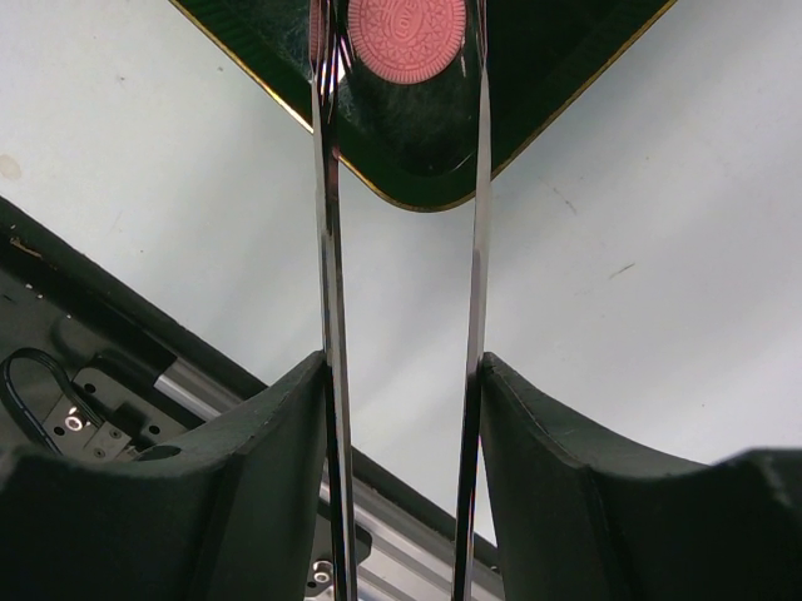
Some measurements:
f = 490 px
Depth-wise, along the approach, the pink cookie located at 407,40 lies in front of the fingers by 11.4 centimeters.
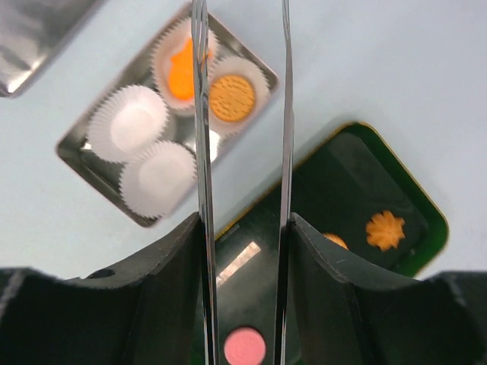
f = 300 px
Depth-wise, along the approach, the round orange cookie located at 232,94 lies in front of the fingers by 18.2 centimeters.
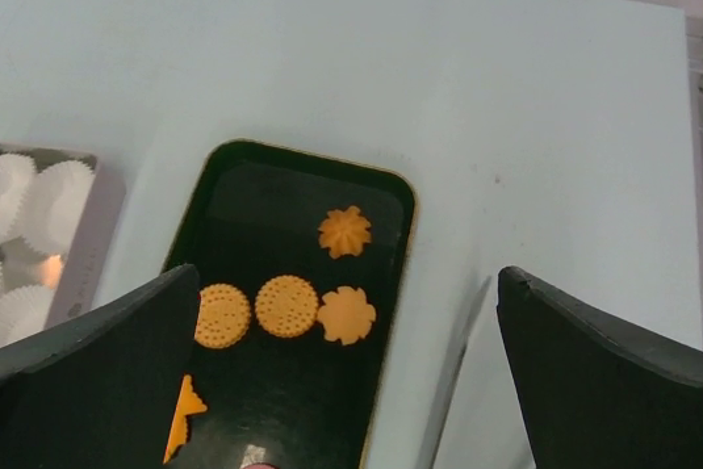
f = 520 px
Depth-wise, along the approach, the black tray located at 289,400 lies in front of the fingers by 5.2 centimeters.
